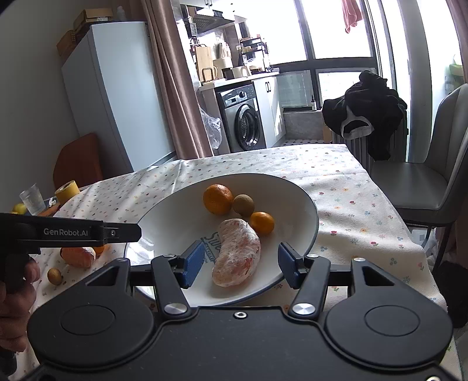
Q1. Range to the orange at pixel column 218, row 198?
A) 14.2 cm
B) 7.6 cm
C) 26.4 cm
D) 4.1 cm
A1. C

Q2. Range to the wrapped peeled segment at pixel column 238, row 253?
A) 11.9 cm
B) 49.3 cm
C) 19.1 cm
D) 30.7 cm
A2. C

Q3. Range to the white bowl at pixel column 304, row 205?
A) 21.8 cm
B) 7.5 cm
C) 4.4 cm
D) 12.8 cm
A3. A

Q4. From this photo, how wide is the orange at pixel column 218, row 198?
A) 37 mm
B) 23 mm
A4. A

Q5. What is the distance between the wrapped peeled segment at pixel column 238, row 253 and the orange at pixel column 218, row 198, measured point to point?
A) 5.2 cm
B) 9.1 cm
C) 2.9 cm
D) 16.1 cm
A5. B

